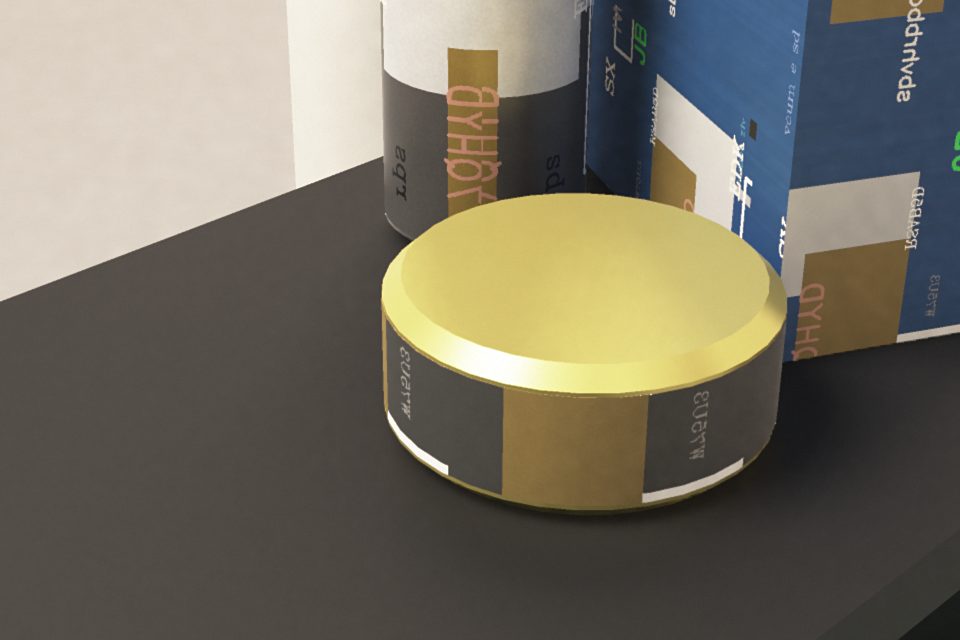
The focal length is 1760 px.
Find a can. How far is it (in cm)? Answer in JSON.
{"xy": [582, 352], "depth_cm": 33.8}
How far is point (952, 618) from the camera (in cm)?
67.9
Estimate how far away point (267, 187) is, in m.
3.479
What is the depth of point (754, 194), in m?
0.398
